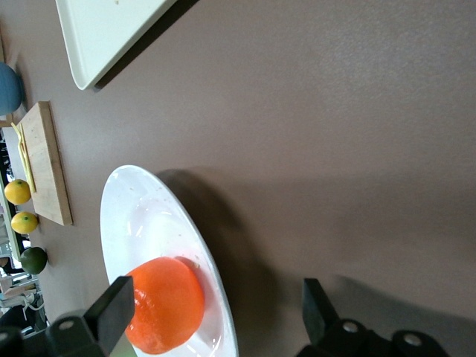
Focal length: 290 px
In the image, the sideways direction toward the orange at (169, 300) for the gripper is left.
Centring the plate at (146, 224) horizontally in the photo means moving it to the right.
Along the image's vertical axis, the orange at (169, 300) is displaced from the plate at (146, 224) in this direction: down.
